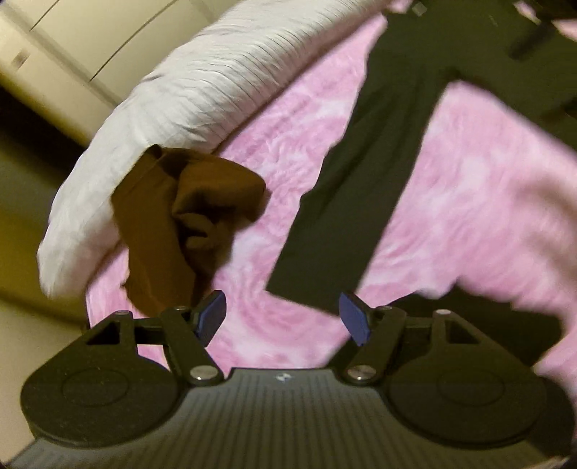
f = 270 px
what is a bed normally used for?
sleeping or resting

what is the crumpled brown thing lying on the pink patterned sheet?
a piece of brown fabric or clothing

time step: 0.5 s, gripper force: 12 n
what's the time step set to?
0.5 s

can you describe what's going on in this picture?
a gripper is over a bed with a pink patterned sheet, with dark and brown pieces of clothing scattered on it and a white rolled-up cover along one side.

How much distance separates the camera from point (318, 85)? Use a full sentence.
The distance from the camera to point (318, 85) comes out to 17.3 inches.

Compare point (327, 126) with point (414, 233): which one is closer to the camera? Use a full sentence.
Of point (327, 126) and point (414, 233), the lower depth value goes to point (414, 233).

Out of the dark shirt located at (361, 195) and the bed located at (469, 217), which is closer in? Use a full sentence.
Comparing the dark shirt located at (361, 195) and the bed located at (469, 217), the smaller distance from the camera belongs to the bed.

